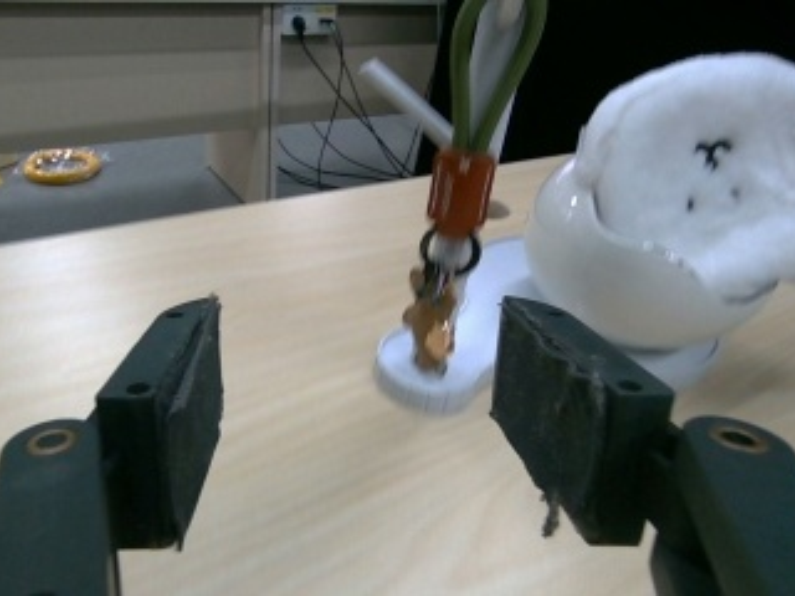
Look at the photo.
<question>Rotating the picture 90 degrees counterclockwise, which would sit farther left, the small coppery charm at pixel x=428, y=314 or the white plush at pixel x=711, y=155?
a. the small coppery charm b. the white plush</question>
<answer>b</answer>
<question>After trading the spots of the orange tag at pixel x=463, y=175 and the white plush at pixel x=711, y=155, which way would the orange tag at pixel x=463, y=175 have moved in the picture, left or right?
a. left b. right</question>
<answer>b</answer>
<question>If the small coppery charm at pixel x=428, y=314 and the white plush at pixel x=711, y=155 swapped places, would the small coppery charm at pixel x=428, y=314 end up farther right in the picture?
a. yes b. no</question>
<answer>a</answer>
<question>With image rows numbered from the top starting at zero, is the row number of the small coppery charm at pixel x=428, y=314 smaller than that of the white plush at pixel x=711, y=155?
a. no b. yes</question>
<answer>a</answer>
